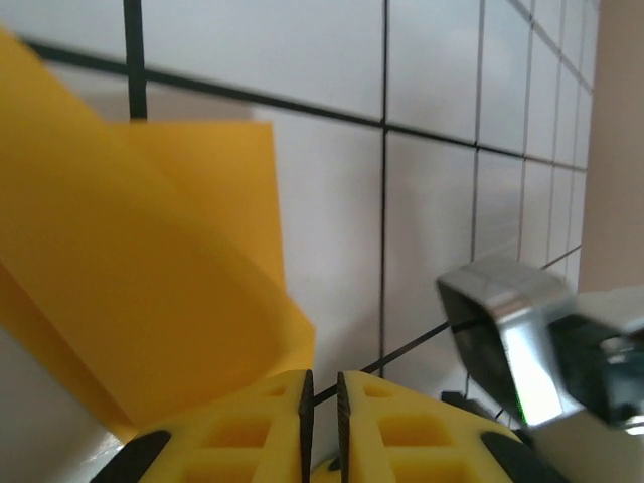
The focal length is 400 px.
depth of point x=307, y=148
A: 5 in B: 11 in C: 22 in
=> A
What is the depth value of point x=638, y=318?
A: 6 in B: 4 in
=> B
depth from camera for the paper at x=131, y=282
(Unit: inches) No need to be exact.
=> 3 in.
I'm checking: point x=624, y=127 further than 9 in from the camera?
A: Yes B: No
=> A
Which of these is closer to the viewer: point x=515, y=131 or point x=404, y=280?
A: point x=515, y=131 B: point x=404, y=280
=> B
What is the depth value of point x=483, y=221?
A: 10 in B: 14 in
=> A
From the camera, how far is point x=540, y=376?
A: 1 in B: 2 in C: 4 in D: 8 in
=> C
